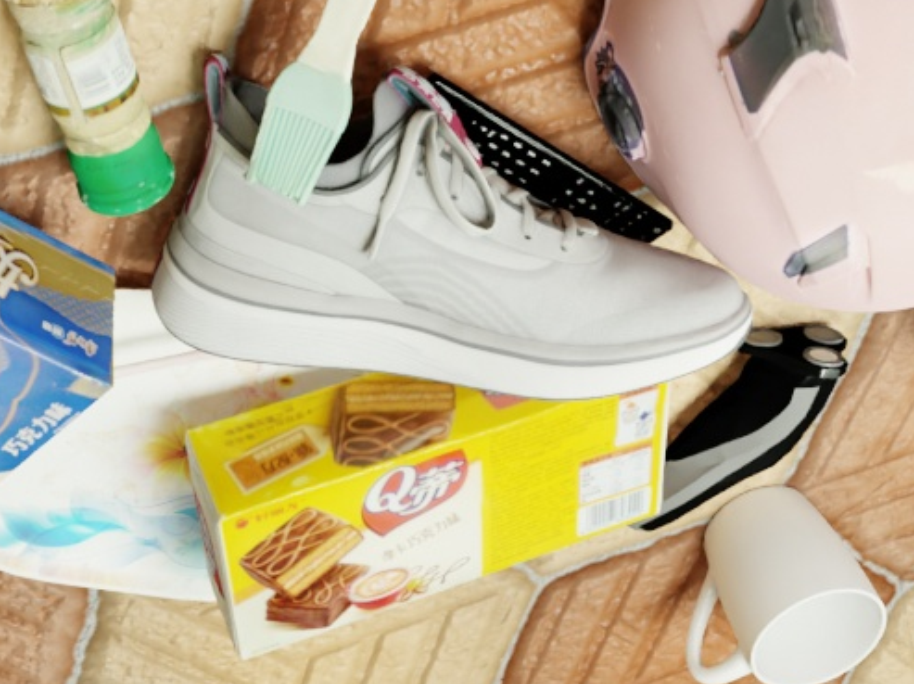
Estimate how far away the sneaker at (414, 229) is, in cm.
73.8
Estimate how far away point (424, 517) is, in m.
0.81
